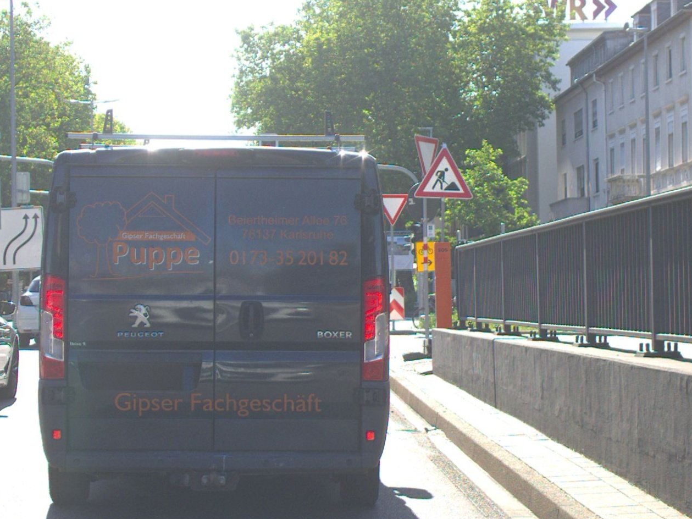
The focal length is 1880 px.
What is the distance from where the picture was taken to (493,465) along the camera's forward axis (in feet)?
46.6

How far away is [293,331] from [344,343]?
29cm

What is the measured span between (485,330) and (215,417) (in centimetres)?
1137

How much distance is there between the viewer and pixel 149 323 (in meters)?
10.3

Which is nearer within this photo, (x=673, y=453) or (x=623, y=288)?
(x=673, y=453)

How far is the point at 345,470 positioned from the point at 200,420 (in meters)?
0.85

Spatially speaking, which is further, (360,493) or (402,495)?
(402,495)

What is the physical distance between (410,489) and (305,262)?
2.76 metres

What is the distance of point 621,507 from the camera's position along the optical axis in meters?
10.6

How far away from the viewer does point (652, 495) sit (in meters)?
11.0

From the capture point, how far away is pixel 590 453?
1318 centimetres

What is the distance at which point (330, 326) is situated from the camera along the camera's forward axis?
10.5 meters

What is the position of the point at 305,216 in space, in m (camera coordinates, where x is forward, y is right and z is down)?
(10.44, -0.22, -0.24)

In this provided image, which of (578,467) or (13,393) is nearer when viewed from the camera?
(578,467)

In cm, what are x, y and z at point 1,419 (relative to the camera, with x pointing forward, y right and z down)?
(1821, -335, 154)

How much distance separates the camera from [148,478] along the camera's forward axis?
10354 millimetres

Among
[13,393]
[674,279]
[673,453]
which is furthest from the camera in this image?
[13,393]

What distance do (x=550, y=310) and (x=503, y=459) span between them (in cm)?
392

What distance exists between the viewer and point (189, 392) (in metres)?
10.5

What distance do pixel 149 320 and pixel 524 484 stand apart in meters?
3.23

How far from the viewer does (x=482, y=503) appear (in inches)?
471

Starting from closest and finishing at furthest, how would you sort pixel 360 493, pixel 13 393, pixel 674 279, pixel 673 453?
pixel 673 453
pixel 360 493
pixel 674 279
pixel 13 393

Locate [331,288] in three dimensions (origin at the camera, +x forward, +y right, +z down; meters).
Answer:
(10.51, -0.08, 0.16)
